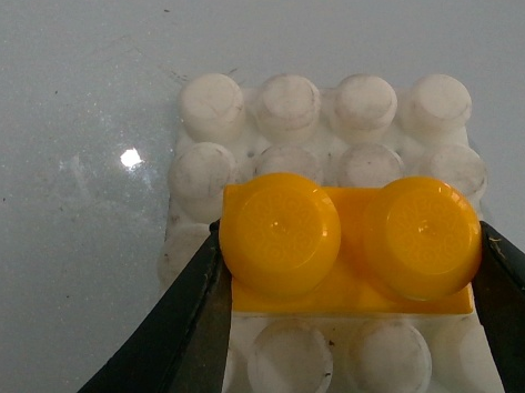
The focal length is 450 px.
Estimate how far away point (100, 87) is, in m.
0.21
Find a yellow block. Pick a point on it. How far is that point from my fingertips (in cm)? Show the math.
Where the fingertips would meet: at (336, 226), depth ≈ 10.2 cm
Yellow block: at (309, 248), depth ≈ 8.6 cm
Forward = object depth - fingertip depth = 8.6 - 10.2 = -1.6 cm
Right of the fingertips ≈ -0.7 cm
Down from the fingertips ≈ 0.1 cm
Straight-line distance = sqrt(forward^2 + right^2 + down^2) = sqrt((-1.6)^2 + (-0.7)^2 + 0.1^2) = 1.7 cm
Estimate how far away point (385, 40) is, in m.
0.23
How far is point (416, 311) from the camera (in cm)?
9.6
